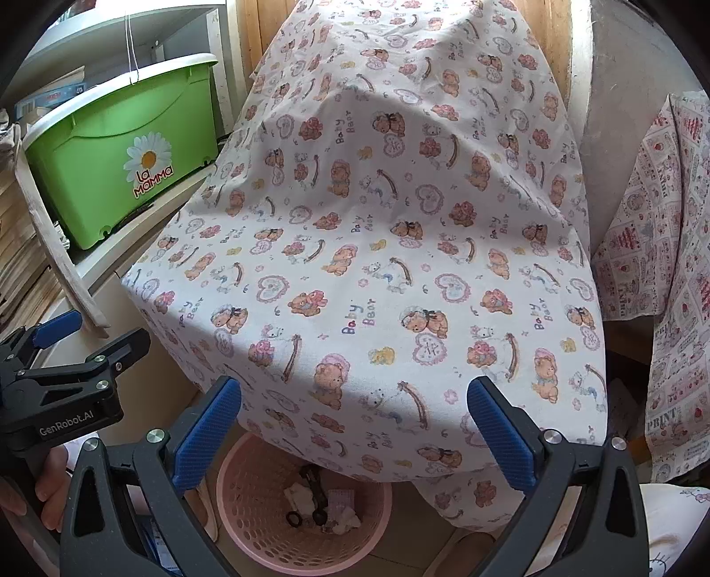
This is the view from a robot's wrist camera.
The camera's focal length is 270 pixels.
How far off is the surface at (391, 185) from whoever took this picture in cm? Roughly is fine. 29
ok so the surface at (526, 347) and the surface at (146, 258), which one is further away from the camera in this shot surface at (146, 258)
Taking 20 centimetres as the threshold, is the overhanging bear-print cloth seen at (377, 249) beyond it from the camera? yep
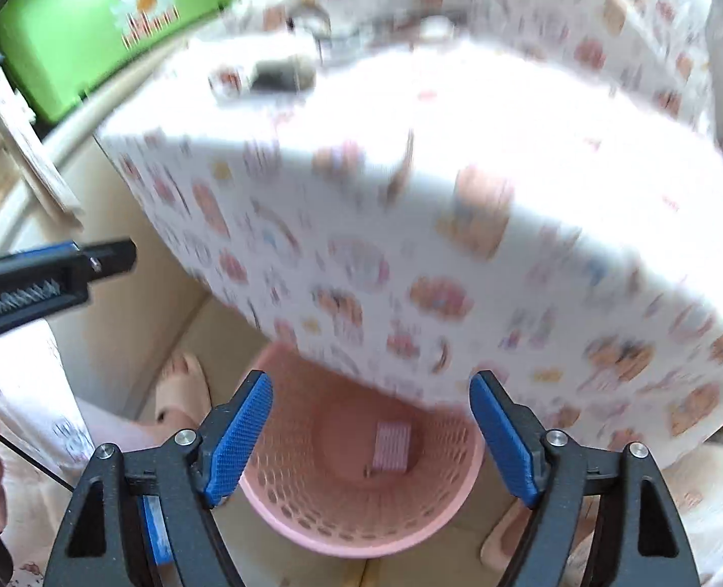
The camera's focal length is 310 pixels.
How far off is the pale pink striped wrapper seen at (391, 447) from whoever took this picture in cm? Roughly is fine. 41
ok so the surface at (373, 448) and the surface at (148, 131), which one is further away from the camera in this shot surface at (373, 448)
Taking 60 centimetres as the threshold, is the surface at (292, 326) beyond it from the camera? nope
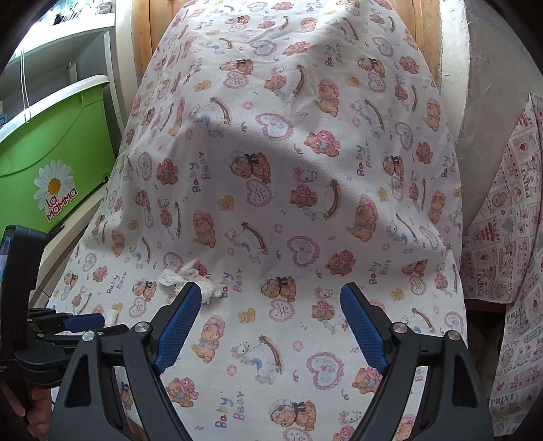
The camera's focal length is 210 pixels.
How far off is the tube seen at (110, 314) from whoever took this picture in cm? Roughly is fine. 18
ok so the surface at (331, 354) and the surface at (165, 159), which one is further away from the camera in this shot surface at (165, 159)
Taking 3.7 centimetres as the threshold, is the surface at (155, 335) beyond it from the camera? yep
